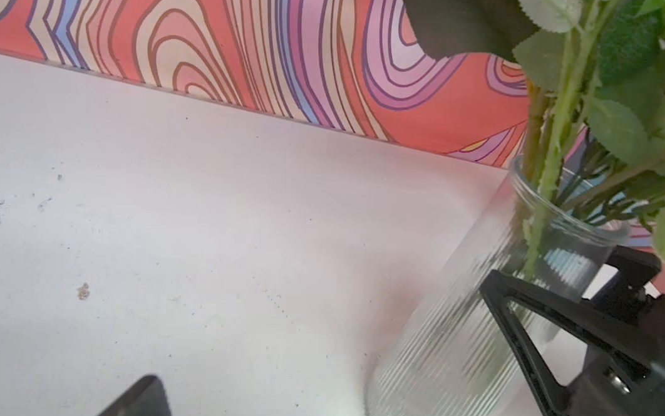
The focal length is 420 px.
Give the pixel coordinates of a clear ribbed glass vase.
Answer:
(442,379)

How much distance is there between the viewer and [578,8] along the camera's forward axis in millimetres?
162

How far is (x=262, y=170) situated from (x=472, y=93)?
0.379 meters

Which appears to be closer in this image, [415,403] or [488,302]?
[488,302]

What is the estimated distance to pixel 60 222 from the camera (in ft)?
1.105

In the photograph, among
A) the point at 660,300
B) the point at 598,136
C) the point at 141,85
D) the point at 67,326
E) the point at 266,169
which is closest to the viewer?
the point at 598,136

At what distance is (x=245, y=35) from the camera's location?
1.715 ft

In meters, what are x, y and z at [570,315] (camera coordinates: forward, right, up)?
(0.200, 0.116, -0.048)

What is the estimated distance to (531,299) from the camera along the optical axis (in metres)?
0.216

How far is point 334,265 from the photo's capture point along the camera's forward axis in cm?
40.6

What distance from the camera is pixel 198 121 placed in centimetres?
49.1

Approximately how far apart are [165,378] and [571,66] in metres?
0.286

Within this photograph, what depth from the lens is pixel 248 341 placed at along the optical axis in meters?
0.322

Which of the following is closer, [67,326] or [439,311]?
[439,311]

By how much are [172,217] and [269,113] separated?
0.261m

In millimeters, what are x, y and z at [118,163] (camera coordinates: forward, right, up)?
(400, -193, 41)

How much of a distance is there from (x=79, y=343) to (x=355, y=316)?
19.7 centimetres

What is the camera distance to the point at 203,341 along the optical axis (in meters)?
0.312
